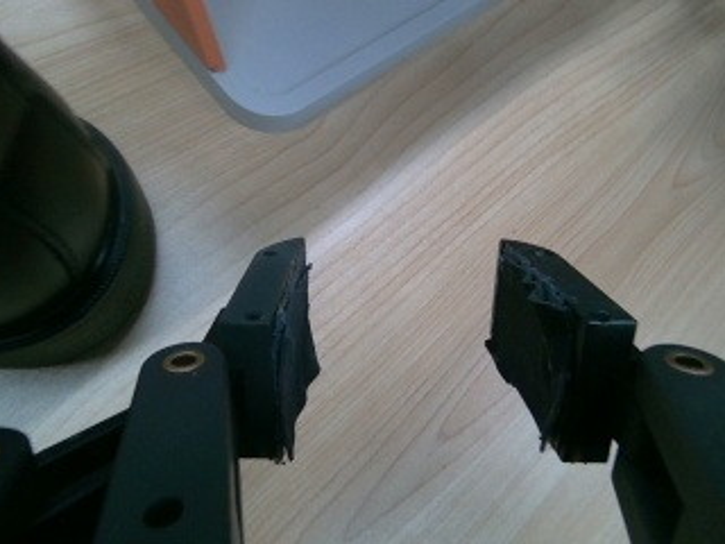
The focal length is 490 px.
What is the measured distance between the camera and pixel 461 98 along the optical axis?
23.5cm

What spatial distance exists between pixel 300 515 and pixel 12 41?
7.94 inches

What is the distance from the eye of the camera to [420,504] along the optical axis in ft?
0.595

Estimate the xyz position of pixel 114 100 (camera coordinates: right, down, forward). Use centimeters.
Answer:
(-9.5, -6.5, 18.5)

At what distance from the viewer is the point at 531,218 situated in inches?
9.01

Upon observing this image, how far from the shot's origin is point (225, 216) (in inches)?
7.36

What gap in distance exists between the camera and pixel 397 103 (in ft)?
0.733

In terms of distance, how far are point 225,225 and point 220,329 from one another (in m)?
0.118

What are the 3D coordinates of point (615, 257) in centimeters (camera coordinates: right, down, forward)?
(12.1, -0.7, 23.7)

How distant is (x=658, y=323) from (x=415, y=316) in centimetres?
12.4

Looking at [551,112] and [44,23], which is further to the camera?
[551,112]

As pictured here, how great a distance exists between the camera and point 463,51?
243 mm

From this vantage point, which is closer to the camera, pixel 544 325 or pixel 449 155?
pixel 544 325

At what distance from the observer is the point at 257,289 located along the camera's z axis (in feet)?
0.282

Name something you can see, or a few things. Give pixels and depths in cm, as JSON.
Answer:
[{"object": "orange latch", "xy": [195, 28], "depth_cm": 17.4}, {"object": "grey box", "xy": [327, 53], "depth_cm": 20.8}]

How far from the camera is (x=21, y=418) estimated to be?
0.495ft
